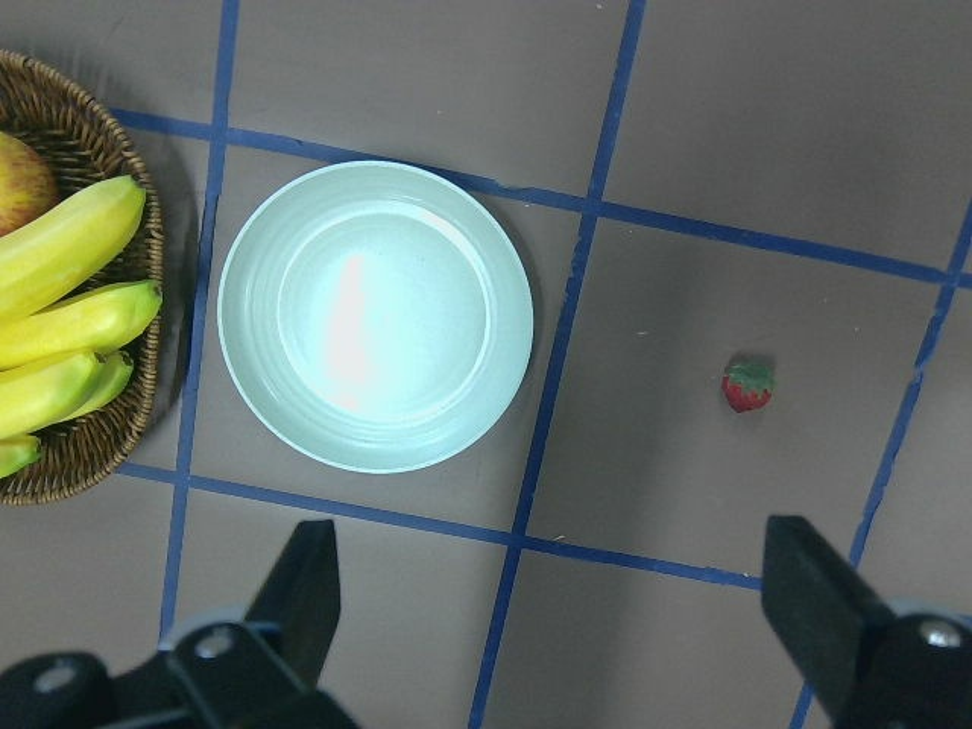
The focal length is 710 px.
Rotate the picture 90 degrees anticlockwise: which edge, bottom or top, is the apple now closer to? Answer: bottom
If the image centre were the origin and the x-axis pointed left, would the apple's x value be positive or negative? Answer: positive
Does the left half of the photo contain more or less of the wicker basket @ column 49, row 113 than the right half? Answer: more
